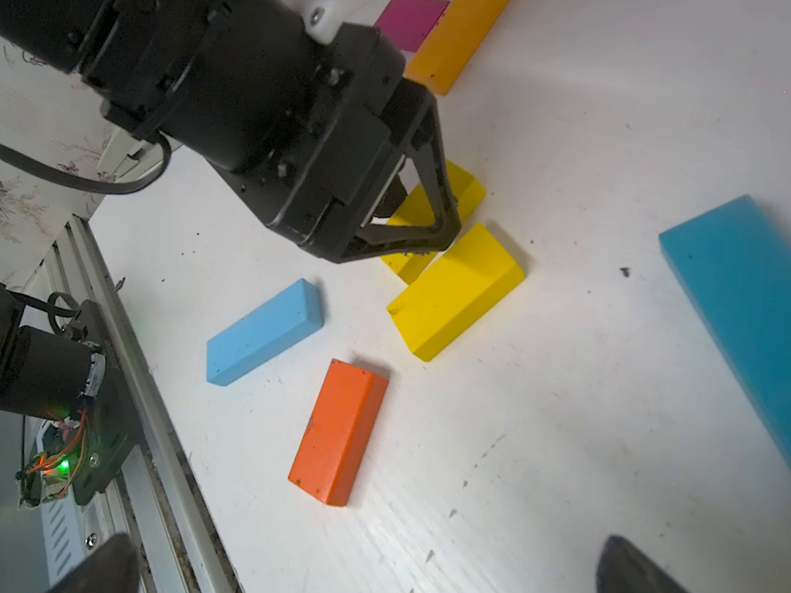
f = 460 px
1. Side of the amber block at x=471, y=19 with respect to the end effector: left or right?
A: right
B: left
A
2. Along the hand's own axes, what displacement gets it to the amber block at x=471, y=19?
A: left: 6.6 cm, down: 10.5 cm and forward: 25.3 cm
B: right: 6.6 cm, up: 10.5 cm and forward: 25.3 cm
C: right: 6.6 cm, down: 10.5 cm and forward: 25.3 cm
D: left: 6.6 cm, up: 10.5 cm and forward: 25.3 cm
B
